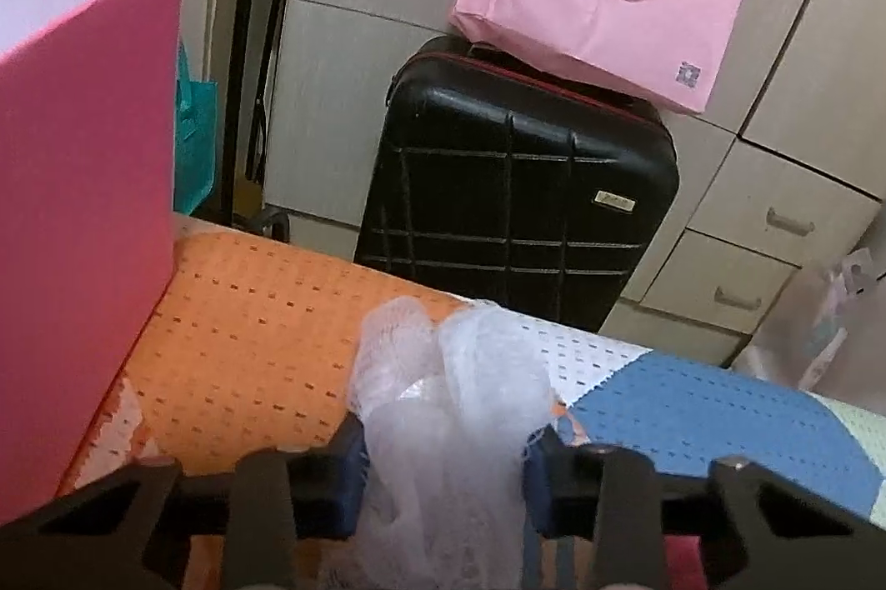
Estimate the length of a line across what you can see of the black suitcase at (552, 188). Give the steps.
Physical span ≈ 34.2 cm
Endpoints: (381, 131), (661, 225)
Span in pixels = √((661 − 381)² + (225 − 131)²) = 295 px
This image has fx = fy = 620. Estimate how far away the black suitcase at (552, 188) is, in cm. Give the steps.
Depth = focal length × physical span / span in pixels = 620 × 34.2 / 295 = 71.9 cm
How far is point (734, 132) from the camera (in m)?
0.843
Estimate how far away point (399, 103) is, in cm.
66.9
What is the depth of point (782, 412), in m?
0.222
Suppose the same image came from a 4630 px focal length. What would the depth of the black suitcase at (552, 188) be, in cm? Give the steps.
Depth = focal length × physical span / span in pixels = 4630 × 34.2 / 295 = 536.8 cm
